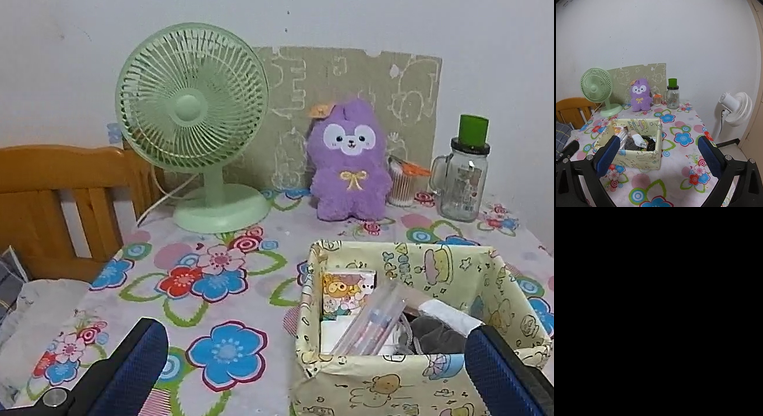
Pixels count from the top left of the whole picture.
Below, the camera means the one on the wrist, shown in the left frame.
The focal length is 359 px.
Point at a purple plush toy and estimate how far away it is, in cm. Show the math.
Position in the image: (350, 164)
Edge pixels: (314, 166), (385, 157)
Apparent size = √((385 - 314)² + (166 - 157)²) = 72 px
Physical size ≈ 12.6 cm
Distance = focal length × physical size / apparent size = 359 × 12.6 / 72 = 62.8 cm
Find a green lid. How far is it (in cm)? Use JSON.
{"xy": [473, 131], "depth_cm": 55.2}
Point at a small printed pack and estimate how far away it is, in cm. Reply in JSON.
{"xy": [349, 293], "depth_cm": 33.4}
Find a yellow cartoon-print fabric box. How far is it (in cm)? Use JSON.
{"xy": [432, 388], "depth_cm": 22.7}
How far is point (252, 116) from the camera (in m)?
0.48
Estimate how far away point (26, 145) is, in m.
0.65
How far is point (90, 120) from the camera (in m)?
0.64
